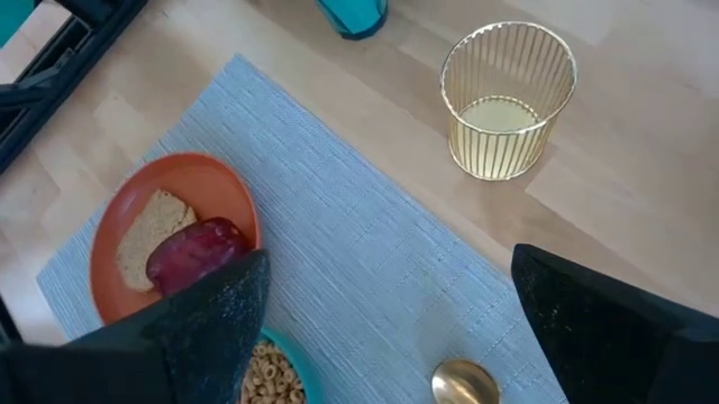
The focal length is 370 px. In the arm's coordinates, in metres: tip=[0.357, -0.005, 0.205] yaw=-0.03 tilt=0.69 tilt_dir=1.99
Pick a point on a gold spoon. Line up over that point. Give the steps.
Gold spoon: at (463, 383)
Spot straight below the gripper: (456, 281)
Error right in the image ≈ 0.001 m
Error up in the image ≈ -0.074 m
Image right, in the arm's axes = (cos(yaw), sin(yaw)) = (cos(-0.03), sin(-0.03)) = (1.000, -0.030)
Image up, in the arm's axes = (-sin(yaw), cos(yaw)) = (0.030, 1.000)
Move = error right · image right + error up · image up = 0.001 · (1.000, -0.030) + (-0.074) · (0.030, 1.000) = (-0.001, -0.074) m
Target = tip + move = (0.357, -0.005) + (-0.001, -0.074) = (0.356, -0.079) m
Length of the move = √((-0.001)² + (-0.074)²) = 0.074 m
Already lined up (within 0.02 m)? 0.074 ≥ 0.02, so no
